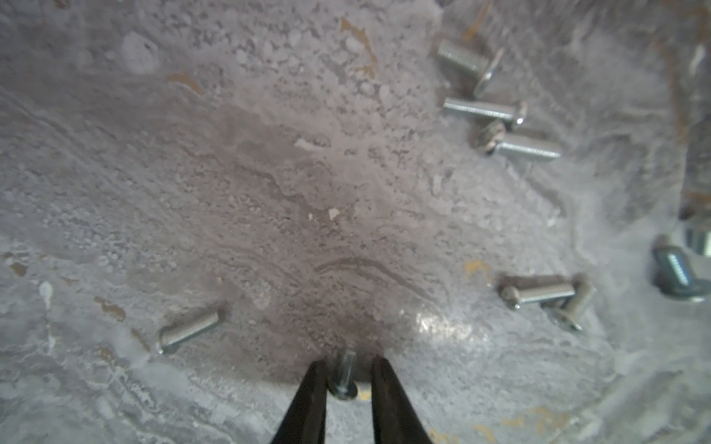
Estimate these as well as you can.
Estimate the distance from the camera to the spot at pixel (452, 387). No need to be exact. 0.10 m
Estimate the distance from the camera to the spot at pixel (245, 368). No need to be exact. 0.10 m
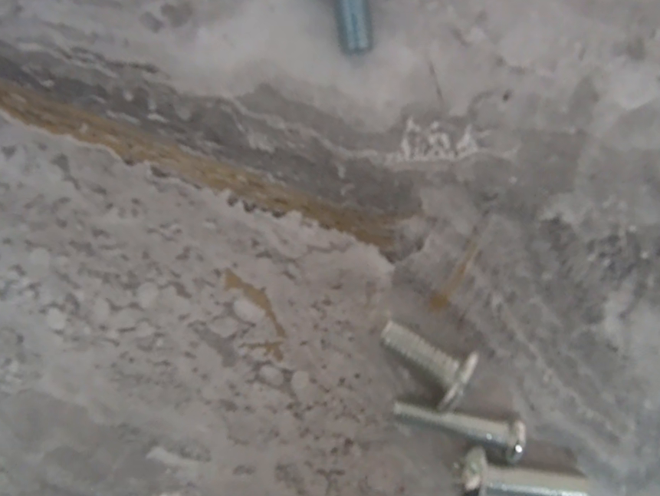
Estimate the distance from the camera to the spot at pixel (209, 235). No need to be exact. 0.09 m
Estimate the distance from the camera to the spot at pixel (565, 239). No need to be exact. 0.08 m
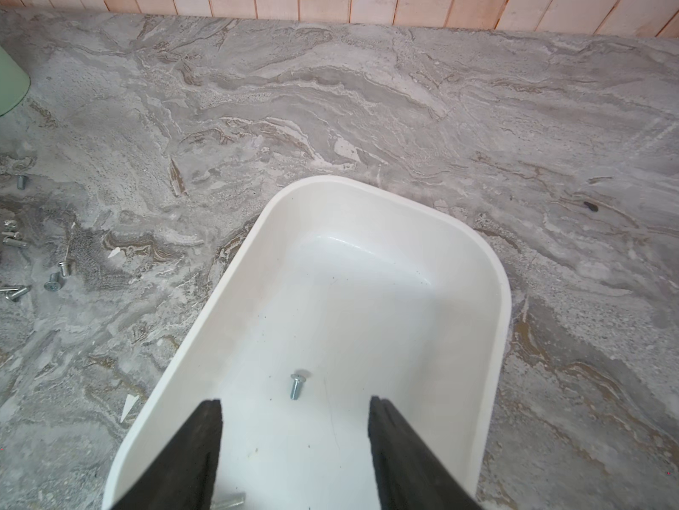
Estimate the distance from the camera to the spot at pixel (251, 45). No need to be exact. 0.39 m
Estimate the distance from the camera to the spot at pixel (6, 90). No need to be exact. 0.31 m
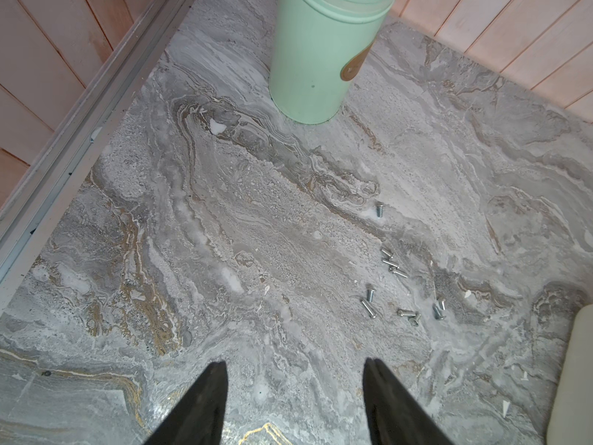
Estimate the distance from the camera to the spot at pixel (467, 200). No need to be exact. 0.36 m
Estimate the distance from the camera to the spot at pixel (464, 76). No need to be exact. 0.42 m
